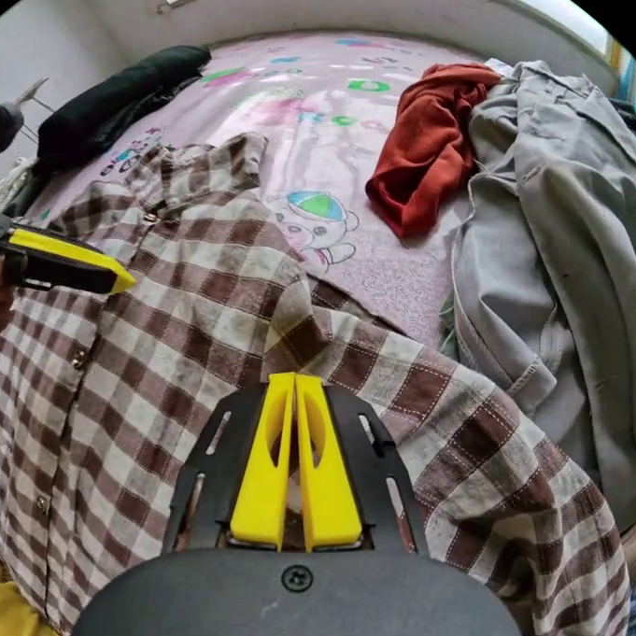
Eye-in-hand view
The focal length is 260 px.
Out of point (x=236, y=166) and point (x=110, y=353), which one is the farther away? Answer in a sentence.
Of point (x=236, y=166) and point (x=110, y=353), the one farther from the camera is point (x=236, y=166).

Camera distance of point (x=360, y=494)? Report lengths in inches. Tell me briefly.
The camera depth at point (x=360, y=494) is 2 inches.

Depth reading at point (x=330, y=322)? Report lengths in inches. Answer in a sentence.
The estimated depth of point (x=330, y=322) from the camera is 8 inches.

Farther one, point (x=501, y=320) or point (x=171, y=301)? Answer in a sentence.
Comparing point (x=501, y=320) with point (x=171, y=301), the object at greater depth is point (x=171, y=301).

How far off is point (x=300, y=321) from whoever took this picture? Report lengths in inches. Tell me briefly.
The depth of point (x=300, y=321) is 8 inches.

